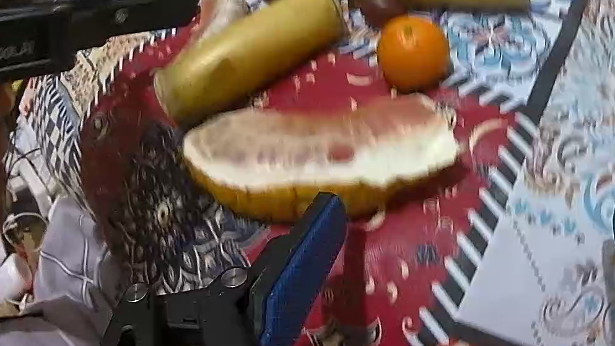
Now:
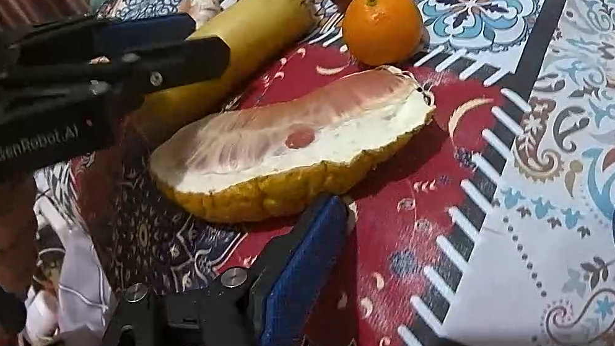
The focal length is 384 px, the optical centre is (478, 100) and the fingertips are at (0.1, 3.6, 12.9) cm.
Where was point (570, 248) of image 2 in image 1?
[567, 251]
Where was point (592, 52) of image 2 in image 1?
[592, 90]
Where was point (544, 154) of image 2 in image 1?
[548, 173]
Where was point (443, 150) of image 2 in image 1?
[464, 162]
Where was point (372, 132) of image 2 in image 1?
[405, 159]
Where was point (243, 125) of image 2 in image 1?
[283, 130]
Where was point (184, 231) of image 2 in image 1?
[210, 214]
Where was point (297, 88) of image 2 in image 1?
[330, 98]
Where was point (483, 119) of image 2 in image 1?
[498, 140]
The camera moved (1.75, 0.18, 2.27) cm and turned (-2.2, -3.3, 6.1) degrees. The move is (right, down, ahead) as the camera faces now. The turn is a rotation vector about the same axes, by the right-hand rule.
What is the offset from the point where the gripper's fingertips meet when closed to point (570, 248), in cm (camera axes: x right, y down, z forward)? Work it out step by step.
Same point in image 1: (567, 251)
Lens distortion: too large to triangulate
Estimated depth ≈ 10.9 cm
Right of the camera ≈ 2.8 cm
Down from the camera ≈ 4.5 cm
From the fingertips = (right, down, depth) - fingertips = (2.8, 4.5, 10.9) - (0.1, 3.6, 12.9) = (2.7, 0.9, -2.0) cm
Between the fingers? maybe
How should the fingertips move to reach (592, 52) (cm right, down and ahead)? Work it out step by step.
Same point in image 1: (592, 90)
Lens distortion: small
Corrected for the turn = (592, 90) rotated by (2.2, 3.3, -6.1) degrees = (614, 61)
Shift in x = 614 - 592 = 22 px
Pixels from centre = 614 - 478 = 136 px
Depth = (focal length · move right - pixels from centre · move ahead) / shift = (384 · 1.75 - 136 · 2.27) / 22 = (672 - 308.72) / 22 = 363.28 / 22 = 16.5 cm
Right of the camera ≈ 5.1 cm
Down from the camera ≈ -2.2 cm
From the fingertips = (right, down, depth) - fingertips = (5.1, -2.2, 16.5) - (0.1, 3.6, 12.9) = (5.0, -5.8, 3.6) cm
Between the fingers? no
